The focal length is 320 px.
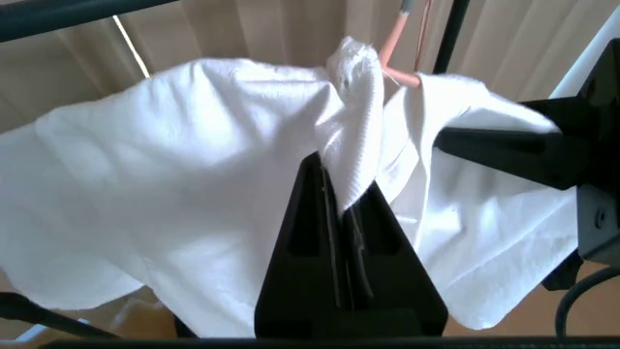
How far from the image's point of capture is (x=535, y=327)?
1107 millimetres

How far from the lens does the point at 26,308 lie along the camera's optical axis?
0.452 metres

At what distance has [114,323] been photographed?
3.970ft

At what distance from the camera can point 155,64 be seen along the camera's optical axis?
0.593 meters

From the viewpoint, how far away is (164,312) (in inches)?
47.98

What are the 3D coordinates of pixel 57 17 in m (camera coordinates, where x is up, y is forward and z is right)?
(0.160, 0.322, -0.257)

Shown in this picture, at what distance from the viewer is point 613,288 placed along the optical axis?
3.822 feet

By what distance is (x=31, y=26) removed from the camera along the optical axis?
32.0 cm

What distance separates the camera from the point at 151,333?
117.8 centimetres

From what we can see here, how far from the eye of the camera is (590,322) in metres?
1.101
